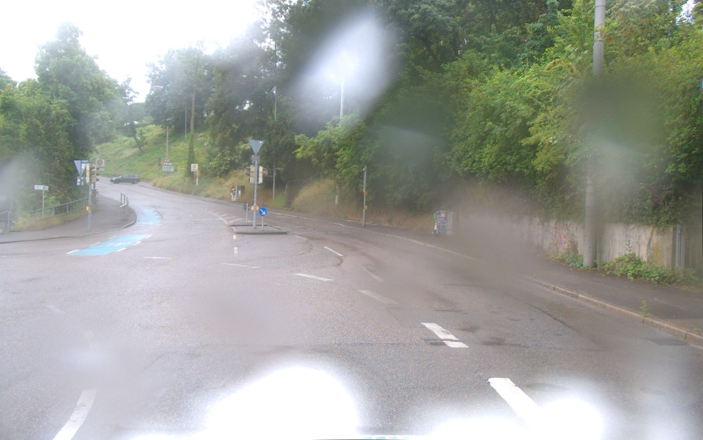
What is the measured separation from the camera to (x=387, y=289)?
37.5ft

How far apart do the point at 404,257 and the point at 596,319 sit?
9.42m

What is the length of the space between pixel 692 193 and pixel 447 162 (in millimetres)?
12890

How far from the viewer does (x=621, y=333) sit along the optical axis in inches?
323

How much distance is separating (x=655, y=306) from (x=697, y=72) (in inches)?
175

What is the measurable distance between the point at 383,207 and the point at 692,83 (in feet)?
84.2

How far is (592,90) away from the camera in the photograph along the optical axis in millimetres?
13623

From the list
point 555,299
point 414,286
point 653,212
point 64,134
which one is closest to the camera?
point 555,299

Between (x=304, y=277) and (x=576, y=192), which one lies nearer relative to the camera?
(x=304, y=277)

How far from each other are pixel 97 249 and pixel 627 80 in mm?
17453

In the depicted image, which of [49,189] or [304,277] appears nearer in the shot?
[304,277]

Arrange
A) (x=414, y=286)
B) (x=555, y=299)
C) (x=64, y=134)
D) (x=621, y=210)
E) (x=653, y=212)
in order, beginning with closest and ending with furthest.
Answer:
(x=555, y=299) < (x=414, y=286) < (x=653, y=212) < (x=621, y=210) < (x=64, y=134)

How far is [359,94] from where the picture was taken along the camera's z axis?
3316cm

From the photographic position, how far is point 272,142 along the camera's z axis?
50.9 meters

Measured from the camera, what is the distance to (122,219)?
34681 mm

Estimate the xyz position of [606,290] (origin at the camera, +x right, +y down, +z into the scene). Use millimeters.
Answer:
(4729, 1345, 11210)

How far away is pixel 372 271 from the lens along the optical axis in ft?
47.9

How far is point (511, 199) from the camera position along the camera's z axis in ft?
70.4

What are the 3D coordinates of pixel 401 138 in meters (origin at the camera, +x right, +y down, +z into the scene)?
(1.98, -3.31, 26.49)

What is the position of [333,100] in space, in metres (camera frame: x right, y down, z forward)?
(-2.17, -9.89, 52.86)

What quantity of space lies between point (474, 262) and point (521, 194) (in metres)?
4.45

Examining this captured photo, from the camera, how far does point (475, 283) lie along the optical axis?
42.1 ft

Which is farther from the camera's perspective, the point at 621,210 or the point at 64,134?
the point at 64,134
